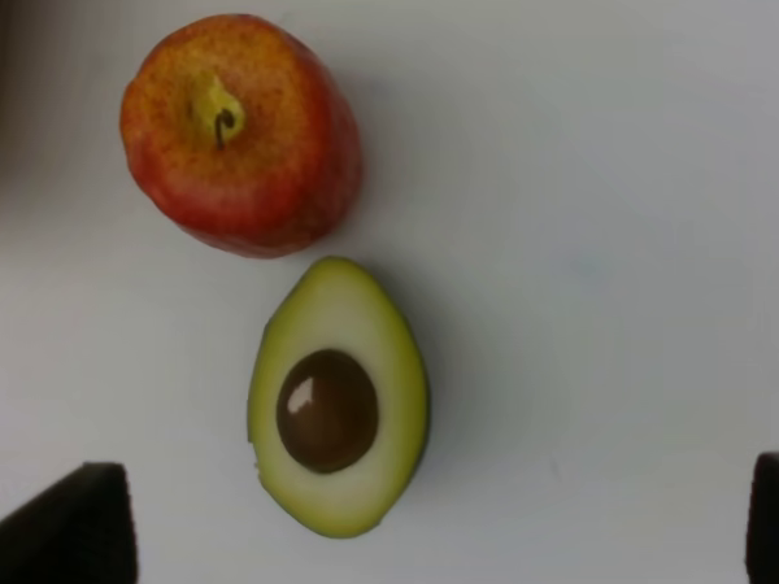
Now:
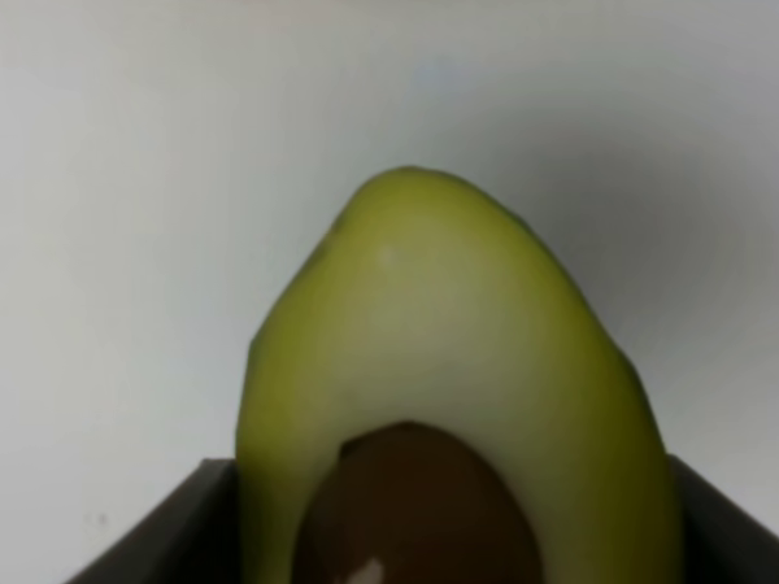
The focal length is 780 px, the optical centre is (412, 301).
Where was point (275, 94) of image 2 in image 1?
[253, 309]
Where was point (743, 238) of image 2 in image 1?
[483, 372]
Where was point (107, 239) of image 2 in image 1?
[153, 390]
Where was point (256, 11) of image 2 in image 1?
[246, 272]
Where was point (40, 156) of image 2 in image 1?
[125, 346]
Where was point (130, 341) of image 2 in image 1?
[158, 451]
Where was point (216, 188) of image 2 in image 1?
[217, 358]
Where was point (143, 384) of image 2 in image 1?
[161, 478]
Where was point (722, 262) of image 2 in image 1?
[475, 385]
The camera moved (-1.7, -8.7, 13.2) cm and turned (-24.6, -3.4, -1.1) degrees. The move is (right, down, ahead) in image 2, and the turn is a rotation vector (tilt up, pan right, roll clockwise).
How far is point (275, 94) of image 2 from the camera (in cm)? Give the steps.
Same point in image 1: (253, 309)
Lens distortion: small
With the camera's turn undone = (253, 309) rotated by (24.6, 3.4, 1.1) degrees = (292, -48)
Disparity in y = -48 − 94 = -142 px
Pixels from centre = -48 − 301 = -349 px
Depth = (focal length × move down − pixels from centre × move ahead) ÷ disparity = (780 × (-8.7) − (-349) × 13.2) ÷ (-142) = (-6786 − (-4606.8)) ÷ (-142) = -2179.2 ÷ (-142) = 15.3 cm
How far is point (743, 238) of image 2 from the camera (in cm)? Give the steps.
Same point in image 1: (483, 372)
Lens distortion: small
With the camera's turn undone = (483, 372) rotated by (24.6, 3.4, 1.1) degrees = (538, 27)
Disparity in y = 27 − 238 = -211 px
Pixels from centre = 27 − 301 = -274 px
Depth = (focal length × move down − pixels from centre × move ahead) ÷ disparity = (780 × (-8.7) − (-274) × 13.2) ÷ (-211) = (-6786 − (-3616.8)) ÷ (-211) = -3169.2 ÷ (-211) = 15.0 cm
